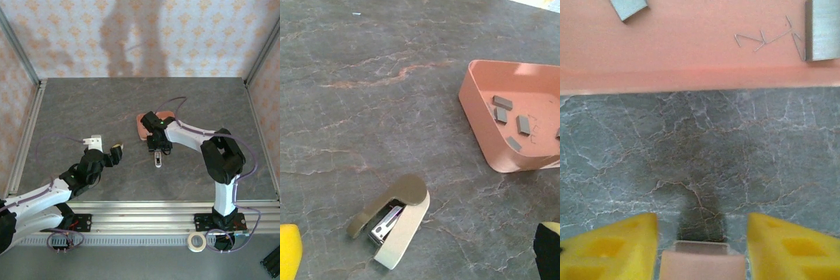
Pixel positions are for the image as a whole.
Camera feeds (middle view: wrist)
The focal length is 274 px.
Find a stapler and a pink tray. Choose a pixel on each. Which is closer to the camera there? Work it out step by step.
Stapler: pixel (400, 225), depth ≈ 19.4 cm
Pink tray: pixel (479, 129), depth ≈ 28.7 cm
Comparison: 19.4 < 28.7
Closer: stapler
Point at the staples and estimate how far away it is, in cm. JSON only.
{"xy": [525, 123], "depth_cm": 32.7}
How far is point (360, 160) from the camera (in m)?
0.243
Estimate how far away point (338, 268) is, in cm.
18.8
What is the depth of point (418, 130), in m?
0.283
